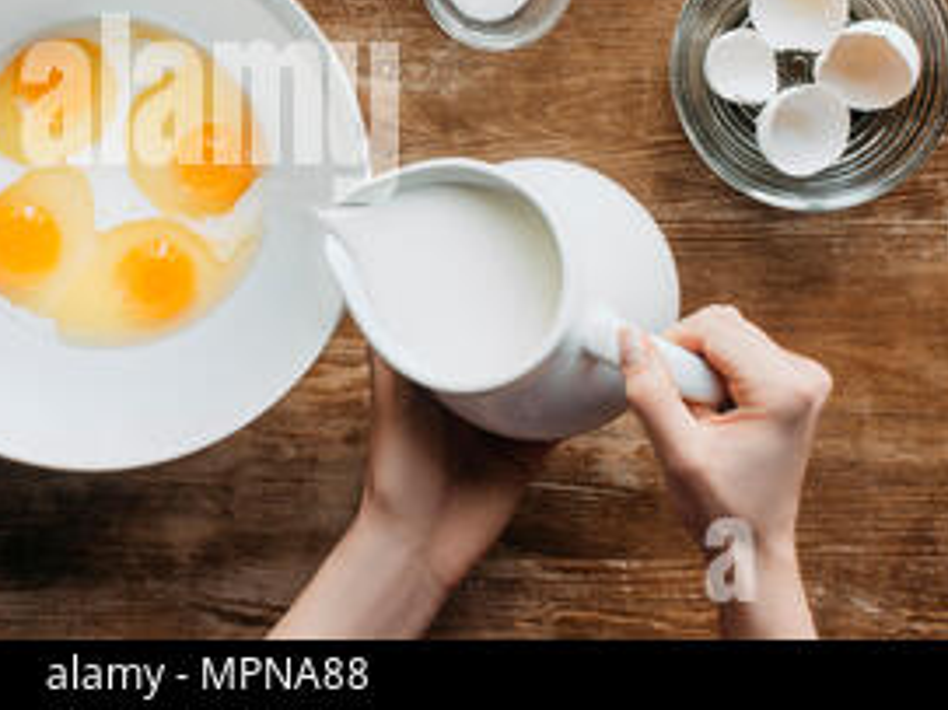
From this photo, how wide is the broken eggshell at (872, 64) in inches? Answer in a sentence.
The broken eggshell at (872, 64) is roughly 1.8 inches across.

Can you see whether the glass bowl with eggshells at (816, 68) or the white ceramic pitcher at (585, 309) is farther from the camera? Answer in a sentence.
Of the glass bowl with eggshells at (816, 68) and the white ceramic pitcher at (585, 309), the one with the larger depth is the glass bowl with eggshells.

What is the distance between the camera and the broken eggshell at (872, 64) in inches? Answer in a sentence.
The camera sees the broken eggshell at (872, 64) at a depth of 36.3 inches.

